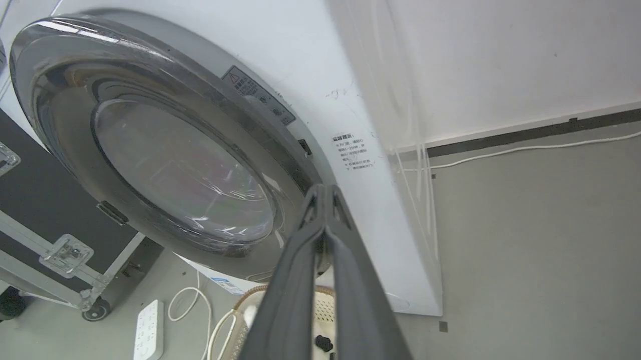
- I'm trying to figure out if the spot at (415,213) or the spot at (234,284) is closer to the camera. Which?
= spot at (415,213)
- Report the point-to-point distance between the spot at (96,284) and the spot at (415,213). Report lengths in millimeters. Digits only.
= 1221
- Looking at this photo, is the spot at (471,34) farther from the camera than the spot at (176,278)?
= No.
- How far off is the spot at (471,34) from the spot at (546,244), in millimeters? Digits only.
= 524
